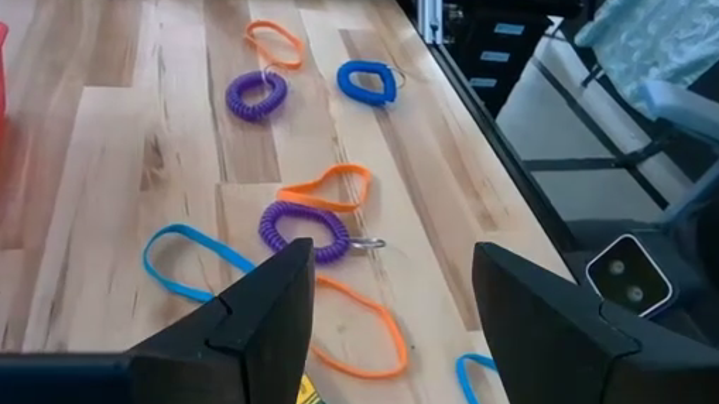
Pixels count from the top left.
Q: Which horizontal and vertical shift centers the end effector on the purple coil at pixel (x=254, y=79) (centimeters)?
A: 9.1 cm left, 1.2 cm up.
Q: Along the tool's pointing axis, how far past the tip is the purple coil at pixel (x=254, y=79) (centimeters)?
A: ~28.3 cm.
